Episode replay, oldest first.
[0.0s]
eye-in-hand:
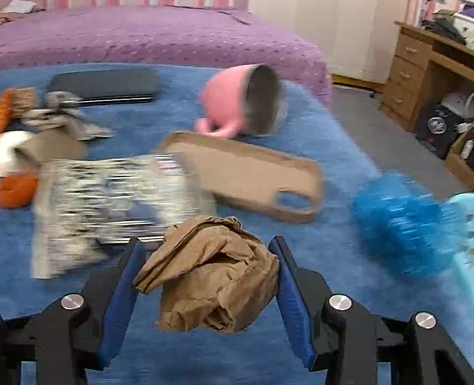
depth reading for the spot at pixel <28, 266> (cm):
15.3
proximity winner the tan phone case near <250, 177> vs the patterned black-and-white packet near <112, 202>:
patterned black-and-white packet
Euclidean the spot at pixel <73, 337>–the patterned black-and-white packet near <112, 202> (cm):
13.0
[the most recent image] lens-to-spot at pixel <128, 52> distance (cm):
88.2
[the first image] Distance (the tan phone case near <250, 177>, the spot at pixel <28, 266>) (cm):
18.7
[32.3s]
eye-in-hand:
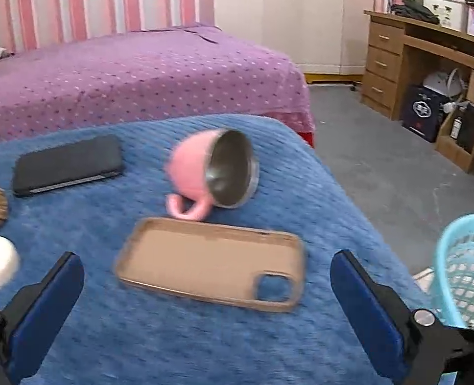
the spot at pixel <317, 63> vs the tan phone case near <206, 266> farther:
spot at pixel <317, 63>
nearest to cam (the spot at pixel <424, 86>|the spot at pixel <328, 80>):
spot at pixel <424, 86>
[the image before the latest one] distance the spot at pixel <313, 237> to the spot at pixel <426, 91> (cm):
212.2
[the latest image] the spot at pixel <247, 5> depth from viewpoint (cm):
206.4
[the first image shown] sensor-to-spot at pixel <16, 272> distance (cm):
14.7
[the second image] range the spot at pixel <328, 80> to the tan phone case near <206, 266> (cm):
276.6
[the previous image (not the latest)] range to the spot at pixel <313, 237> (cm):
21.5
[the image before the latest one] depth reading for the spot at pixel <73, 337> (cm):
6.1
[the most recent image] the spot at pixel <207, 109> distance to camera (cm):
100.4
